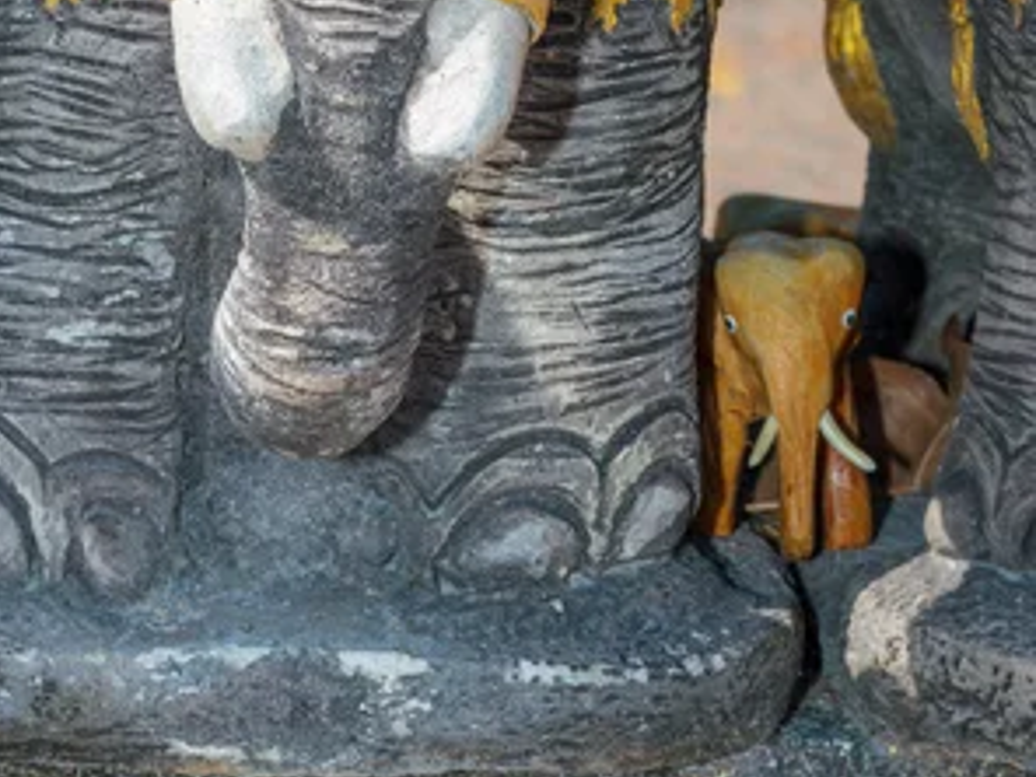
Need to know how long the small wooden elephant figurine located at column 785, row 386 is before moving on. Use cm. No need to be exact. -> It's about 12 centimetres long.
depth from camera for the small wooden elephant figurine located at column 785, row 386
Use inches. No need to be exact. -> 70 inches or so.
